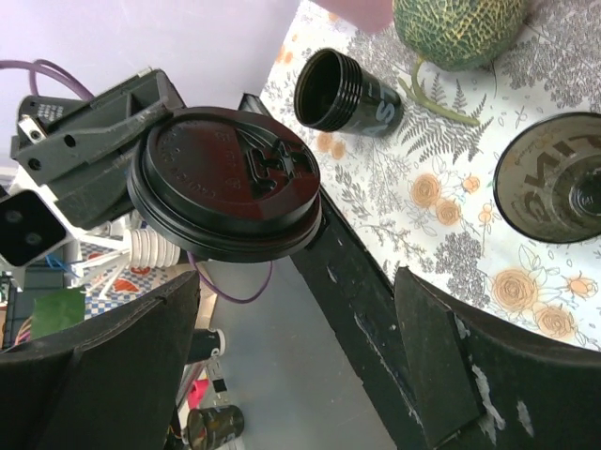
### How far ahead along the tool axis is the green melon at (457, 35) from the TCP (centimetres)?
25.2

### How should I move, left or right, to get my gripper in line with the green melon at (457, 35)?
right

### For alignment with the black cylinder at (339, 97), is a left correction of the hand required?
no

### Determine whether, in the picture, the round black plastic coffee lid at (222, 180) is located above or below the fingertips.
above

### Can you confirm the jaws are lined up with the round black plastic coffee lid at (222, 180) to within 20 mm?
no

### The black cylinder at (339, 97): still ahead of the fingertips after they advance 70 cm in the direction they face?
no

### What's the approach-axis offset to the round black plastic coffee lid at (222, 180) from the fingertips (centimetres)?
3.3

